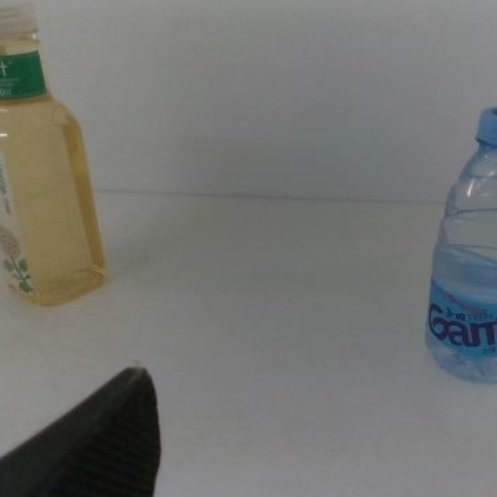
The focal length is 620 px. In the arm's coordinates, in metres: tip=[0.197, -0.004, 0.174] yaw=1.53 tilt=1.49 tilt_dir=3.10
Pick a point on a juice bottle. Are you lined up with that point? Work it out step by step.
Juice bottle: at (31, 181)
Going straight down, the gripper lands: below the picture
Error right in the picture ≈ -0.191 m
Error up in the picture ≈ 0.293 m
Picture right, in the arm's axes = (cos(yaw), sin(yaw)) = (cos(1.53), sin(1.53)) = (0.041, 0.999)
Picture up, in the arm's axes = (-sin(yaw), cos(yaw)) = (-0.999, 0.041)
Move = error right · picture right + error up · picture up = -0.191 · (0.041, 0.999) + 0.293 · (-0.999, 0.041) = (-0.301, -0.179) m
Goal = tip + move = (0.197, -0.004) + (-0.301, -0.179) = (-0.104, -0.183) m
Length of the move = √((-0.301)² + (-0.179)²) = 0.350 m
Lined up (within 0.02 m)? 0.350 ≥ 0.02, so no
